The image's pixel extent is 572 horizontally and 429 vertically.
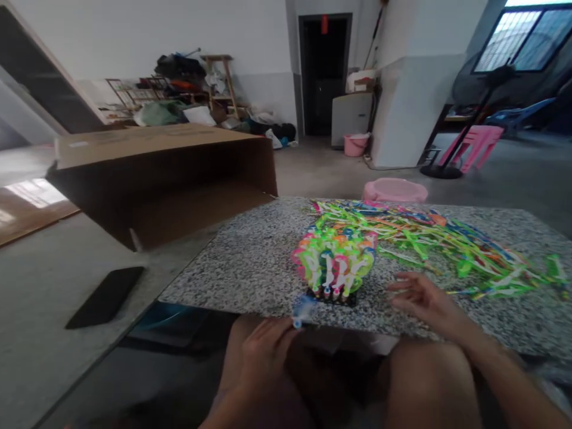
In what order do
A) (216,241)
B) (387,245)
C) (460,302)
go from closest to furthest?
(460,302), (387,245), (216,241)

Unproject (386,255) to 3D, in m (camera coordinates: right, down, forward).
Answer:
(0.291, 0.158, 0.507)

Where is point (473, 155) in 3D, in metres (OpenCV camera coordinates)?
(2.125, -0.890, 1.886)

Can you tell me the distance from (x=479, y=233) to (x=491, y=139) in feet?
7.00

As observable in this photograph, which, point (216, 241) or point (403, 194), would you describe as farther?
point (403, 194)

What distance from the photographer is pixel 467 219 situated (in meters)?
0.61

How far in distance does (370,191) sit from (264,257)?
75.6 cm

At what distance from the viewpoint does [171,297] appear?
49.0 cm

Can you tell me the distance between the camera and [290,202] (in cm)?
81.9

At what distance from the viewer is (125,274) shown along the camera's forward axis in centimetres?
56.8

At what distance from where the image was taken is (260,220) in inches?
28.70

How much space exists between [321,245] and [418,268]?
1.040ft

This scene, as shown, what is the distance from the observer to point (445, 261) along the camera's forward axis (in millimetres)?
470

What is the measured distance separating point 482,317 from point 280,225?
60.3 centimetres

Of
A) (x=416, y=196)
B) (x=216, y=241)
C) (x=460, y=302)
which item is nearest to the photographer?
(x=460, y=302)

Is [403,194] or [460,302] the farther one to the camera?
[403,194]

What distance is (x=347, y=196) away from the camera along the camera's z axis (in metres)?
1.66

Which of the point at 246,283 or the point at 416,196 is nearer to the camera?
the point at 246,283

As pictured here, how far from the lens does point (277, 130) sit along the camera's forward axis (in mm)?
3203

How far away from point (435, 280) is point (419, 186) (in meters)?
0.78

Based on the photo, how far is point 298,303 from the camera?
42.3cm

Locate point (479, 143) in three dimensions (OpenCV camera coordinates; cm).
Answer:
(200.8, -99.3, 172.4)

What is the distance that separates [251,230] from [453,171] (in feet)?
8.75
